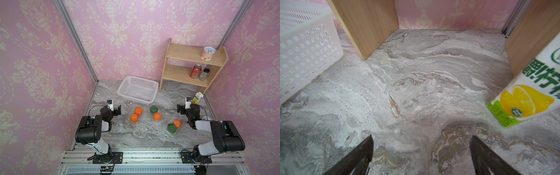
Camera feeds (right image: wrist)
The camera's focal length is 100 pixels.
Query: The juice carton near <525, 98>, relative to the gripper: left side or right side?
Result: right
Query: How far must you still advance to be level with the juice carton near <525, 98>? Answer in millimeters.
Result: 40
